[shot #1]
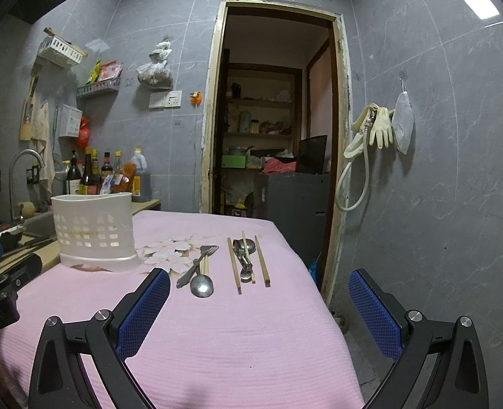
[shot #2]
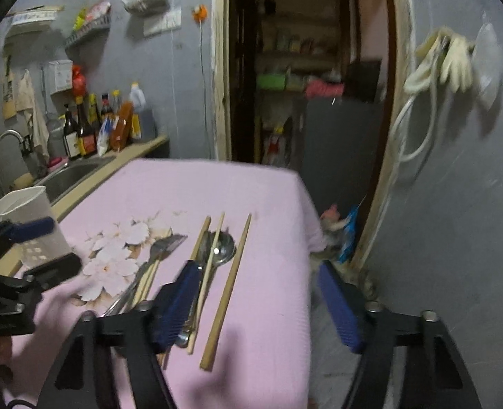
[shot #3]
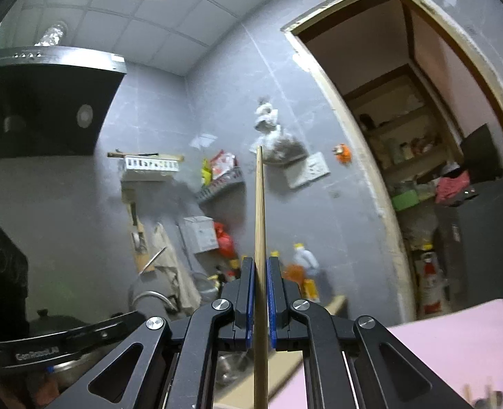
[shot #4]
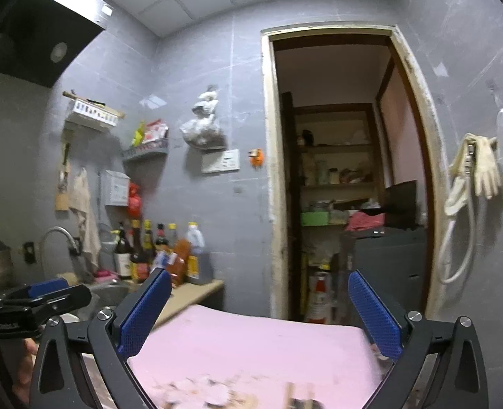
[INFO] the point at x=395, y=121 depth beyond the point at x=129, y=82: 38.2 cm
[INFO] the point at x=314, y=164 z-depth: 203.4 cm
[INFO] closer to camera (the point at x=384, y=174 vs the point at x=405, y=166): the point at x=405, y=166
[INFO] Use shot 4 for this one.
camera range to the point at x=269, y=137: 83.4 cm
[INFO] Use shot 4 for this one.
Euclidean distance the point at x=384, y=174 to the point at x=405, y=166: 43.2 cm
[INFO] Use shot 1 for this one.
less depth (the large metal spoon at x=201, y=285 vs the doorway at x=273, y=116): the large metal spoon
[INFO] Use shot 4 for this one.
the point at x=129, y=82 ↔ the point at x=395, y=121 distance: 189.6 cm
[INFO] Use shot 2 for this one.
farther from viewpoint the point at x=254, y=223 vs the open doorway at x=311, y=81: the open doorway at x=311, y=81
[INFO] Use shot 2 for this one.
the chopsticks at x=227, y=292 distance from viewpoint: 20.8 cm
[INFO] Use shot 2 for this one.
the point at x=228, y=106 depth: 76.9 cm
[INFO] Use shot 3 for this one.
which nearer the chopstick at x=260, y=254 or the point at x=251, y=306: the point at x=251, y=306
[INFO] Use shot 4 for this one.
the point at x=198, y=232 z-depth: 83.4 cm
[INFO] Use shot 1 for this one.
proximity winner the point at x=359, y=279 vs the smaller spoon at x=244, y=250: the point at x=359, y=279
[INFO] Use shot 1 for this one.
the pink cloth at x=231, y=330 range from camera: 20.7 cm
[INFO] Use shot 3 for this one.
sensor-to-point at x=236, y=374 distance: 58.2 cm
